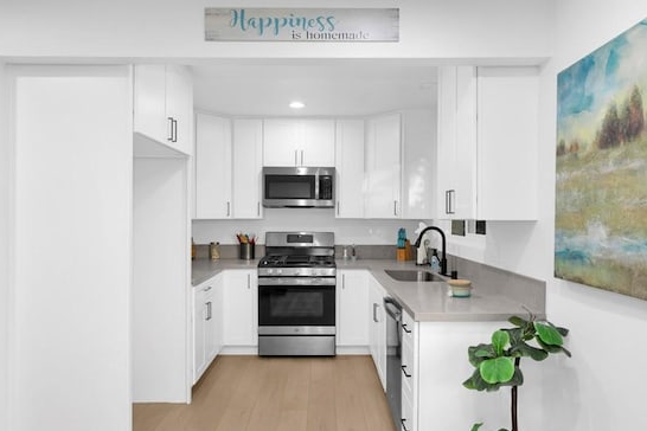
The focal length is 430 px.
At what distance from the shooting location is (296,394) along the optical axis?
3.25 meters

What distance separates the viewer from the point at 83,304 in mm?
2108

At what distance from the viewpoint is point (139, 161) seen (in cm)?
312

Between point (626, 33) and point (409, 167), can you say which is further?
point (409, 167)

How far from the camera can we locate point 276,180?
4.39m

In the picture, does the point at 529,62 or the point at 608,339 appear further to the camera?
the point at 529,62

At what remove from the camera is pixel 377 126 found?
14.5 feet

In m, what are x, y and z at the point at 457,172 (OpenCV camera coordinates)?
(0.73, -0.24, 2.40)

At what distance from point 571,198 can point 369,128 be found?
9.25 feet

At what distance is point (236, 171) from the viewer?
14.5 feet

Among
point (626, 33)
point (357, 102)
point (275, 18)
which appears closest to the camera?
point (626, 33)

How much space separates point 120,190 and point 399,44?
1520 millimetres

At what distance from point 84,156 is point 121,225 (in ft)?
1.27

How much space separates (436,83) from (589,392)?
2412 mm

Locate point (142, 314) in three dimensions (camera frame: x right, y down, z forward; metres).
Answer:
(-1.32, 0.72, 3.09)

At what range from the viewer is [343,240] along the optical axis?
4784 mm

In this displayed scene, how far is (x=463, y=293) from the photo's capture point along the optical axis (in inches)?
98.5

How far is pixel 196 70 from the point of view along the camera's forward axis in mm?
3129

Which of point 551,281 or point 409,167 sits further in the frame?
point 409,167

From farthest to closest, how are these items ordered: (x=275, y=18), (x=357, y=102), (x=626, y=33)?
(x=357, y=102) > (x=275, y=18) > (x=626, y=33)

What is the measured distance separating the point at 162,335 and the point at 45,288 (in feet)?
3.73

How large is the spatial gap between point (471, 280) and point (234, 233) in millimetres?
2629

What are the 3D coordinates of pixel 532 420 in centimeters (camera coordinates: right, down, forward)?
(100, 99, 210)
